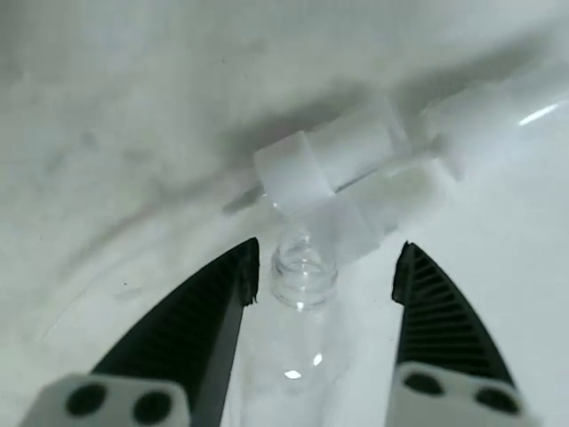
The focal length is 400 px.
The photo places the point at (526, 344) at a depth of 168 millimeters.
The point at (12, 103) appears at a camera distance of 142 millimeters.
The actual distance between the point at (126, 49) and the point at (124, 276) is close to 88 millimeters.
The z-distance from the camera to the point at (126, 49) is 132 millimeters.
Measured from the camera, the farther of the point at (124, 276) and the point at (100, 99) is the point at (124, 276).
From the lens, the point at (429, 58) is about 128 millimeters away.
